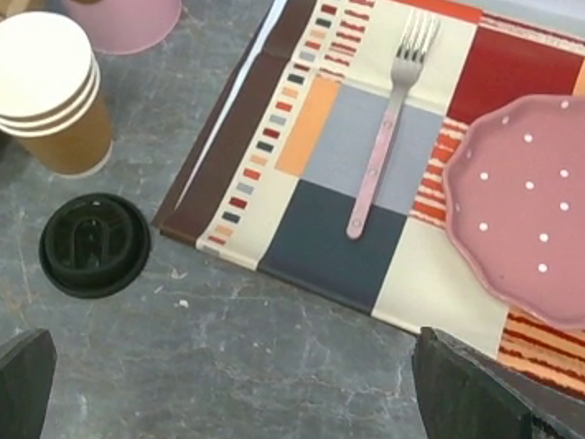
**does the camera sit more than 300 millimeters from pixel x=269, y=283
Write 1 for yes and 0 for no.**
1

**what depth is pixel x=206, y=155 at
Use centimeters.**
~54.4 centimeters

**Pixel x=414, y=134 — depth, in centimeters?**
~55.0 centimeters

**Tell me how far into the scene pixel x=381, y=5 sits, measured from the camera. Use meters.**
~0.599 meters

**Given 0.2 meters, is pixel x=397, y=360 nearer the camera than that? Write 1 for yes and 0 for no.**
0

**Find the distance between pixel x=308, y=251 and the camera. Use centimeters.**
~50.5 centimeters

